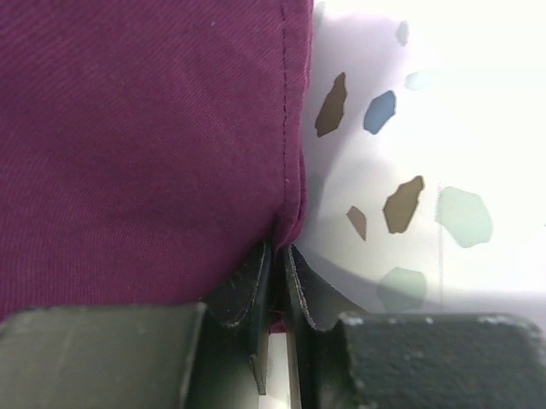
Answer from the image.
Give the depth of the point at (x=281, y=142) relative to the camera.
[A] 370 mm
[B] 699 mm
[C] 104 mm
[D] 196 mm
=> [C] 104 mm
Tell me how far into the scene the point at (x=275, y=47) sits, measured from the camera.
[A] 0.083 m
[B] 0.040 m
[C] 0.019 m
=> [A] 0.083 m
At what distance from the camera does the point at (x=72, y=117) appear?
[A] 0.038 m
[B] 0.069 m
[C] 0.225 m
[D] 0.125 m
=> [B] 0.069 m
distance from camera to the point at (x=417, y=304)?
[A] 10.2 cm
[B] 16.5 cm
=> [A] 10.2 cm
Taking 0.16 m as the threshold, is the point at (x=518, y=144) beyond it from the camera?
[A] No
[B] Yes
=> [A] No
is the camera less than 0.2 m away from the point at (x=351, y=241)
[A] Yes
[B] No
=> [A] Yes
